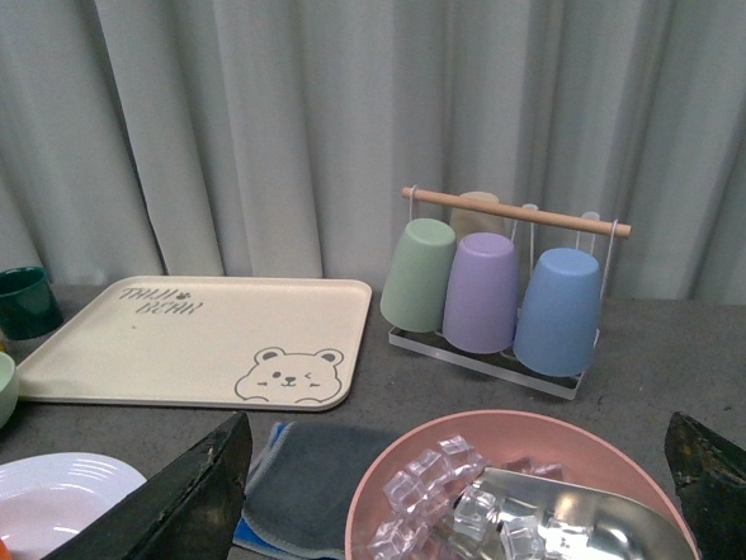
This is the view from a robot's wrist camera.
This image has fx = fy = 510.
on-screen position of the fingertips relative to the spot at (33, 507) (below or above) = above
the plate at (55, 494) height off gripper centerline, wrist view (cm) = 26.6 down
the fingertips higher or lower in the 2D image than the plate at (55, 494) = higher
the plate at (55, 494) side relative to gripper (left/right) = left
